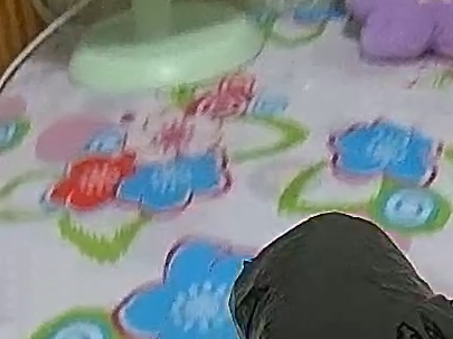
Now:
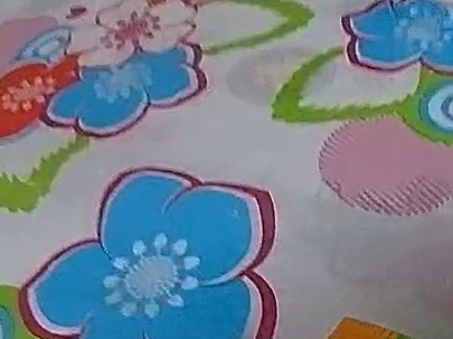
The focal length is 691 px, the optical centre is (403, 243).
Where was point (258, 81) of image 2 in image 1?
[269, 182]
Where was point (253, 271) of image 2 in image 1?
hidden
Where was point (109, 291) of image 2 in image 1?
[174, 313]
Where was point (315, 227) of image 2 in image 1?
hidden
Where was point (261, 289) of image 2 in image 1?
hidden
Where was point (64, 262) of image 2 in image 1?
[142, 295]
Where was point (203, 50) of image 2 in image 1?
[228, 157]
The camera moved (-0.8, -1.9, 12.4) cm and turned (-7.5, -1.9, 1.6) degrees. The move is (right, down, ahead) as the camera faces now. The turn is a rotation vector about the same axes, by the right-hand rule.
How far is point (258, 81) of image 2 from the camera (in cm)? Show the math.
Same point in image 1: (269, 182)
Lens distortion: too large to triangulate
Estimated depth ≈ 27.9 cm
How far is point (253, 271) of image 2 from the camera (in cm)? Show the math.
Same point in image 1: hidden, so can't triangulate
Estimated depth ≈ 20.4 cm
